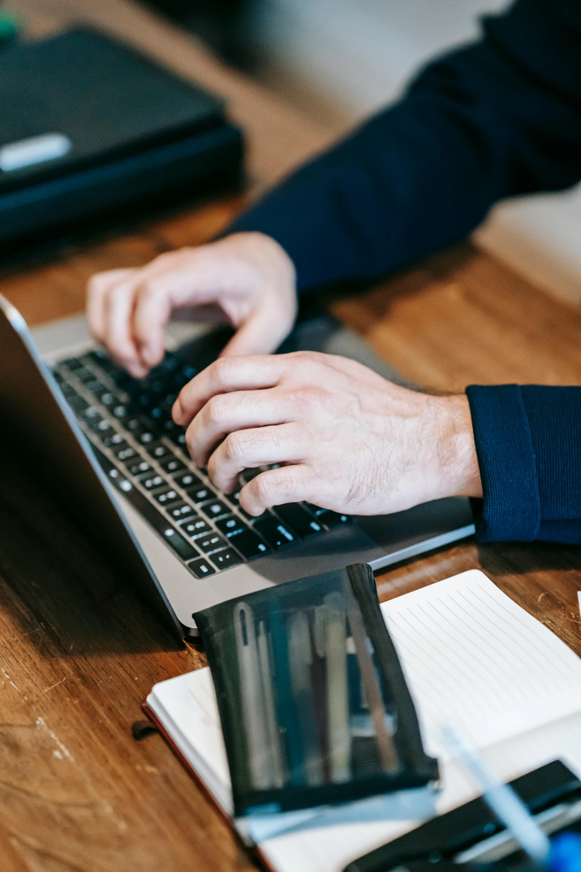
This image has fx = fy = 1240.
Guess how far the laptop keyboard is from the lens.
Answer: 30.8 inches
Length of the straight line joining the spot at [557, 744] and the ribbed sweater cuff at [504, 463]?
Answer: 7.2 inches
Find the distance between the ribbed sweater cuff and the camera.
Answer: 29.2 inches
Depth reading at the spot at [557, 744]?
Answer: 24.5 inches
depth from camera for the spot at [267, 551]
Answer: 28.3 inches
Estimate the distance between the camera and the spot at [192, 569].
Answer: 27.8 inches
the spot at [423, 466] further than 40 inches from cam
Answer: no
